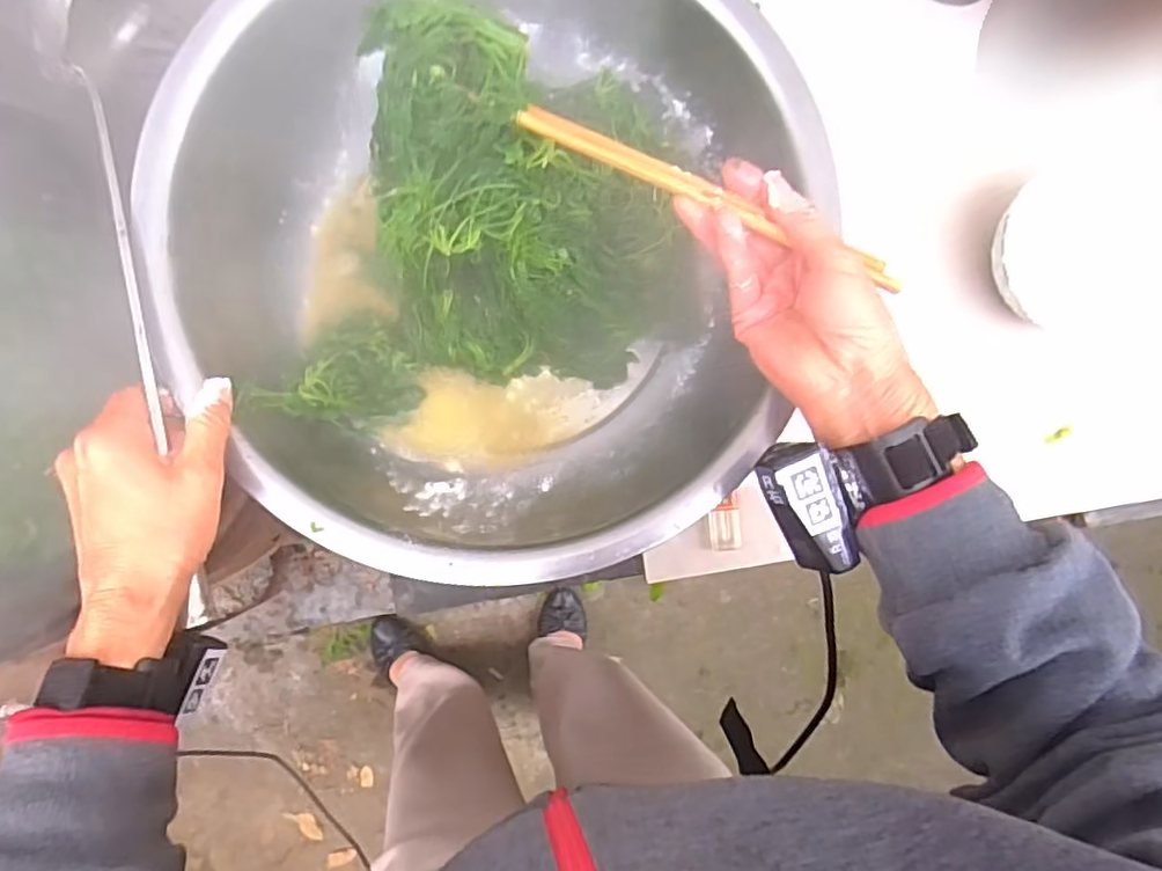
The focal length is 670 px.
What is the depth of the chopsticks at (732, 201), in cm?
35.5
